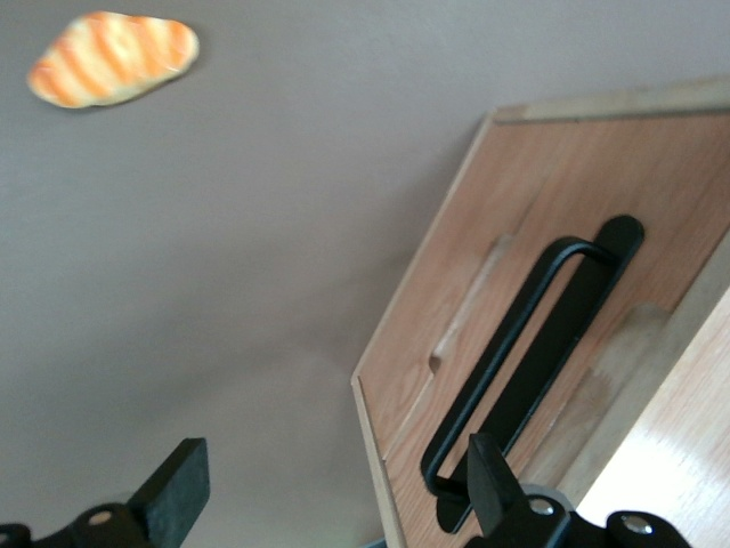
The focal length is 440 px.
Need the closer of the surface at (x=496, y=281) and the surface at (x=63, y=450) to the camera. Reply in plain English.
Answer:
Looks like the surface at (x=496, y=281).
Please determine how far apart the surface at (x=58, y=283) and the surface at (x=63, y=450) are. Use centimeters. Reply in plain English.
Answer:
It's about 19.8 centimeters.
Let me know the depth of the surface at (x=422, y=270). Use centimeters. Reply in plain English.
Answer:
Roughly 45.1 centimeters from the viewpoint.
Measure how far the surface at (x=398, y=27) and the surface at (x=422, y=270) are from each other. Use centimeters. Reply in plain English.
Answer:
Around 23.2 centimeters, point to point.
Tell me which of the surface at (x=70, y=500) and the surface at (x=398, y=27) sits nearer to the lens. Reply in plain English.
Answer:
the surface at (x=398, y=27)
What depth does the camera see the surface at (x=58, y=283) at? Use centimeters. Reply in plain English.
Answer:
About 43.6 centimeters from the camera.
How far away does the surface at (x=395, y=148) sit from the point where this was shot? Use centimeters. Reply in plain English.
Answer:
Roughly 44.8 centimeters from the viewpoint.
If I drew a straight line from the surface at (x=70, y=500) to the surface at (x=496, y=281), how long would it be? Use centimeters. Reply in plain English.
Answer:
Around 54.5 centimeters.
